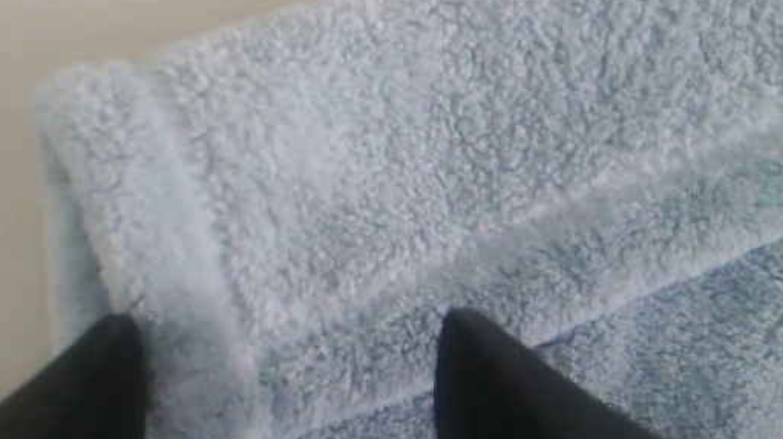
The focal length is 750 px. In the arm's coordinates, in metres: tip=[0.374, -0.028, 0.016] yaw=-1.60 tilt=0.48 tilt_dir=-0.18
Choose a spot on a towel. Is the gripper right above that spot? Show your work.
Towel: at (535, 143)
Going straight down, the gripper lands at: (293, 391)
Offset right in the picture ≈ 0.048 m
Offset up in the picture ≈ 0.046 m
Picture right, in the arm's axes = (cos(yaw), sin(yaw)) = (cos(-1.60), sin(-1.60)) = (-0.029, -1.000)
Picture up, in the arm's axes = (-sin(yaw), cos(yaw)) = (1.000, -0.029)
Move = offset right · picture right + offset up · picture up = 0.048 · (-0.029, -1.000) + 0.046 · (1.000, -0.029) = (0.045, -0.049) m
New position = tip + move = (0.374, -0.028) + (0.045, -0.049) = (0.419, -0.077) m
Length of the move = √(0.045² + (-0.049)²) = 0.067 m
Lined up (within 0.02 m)? 0.067 ≥ 0.02, so no
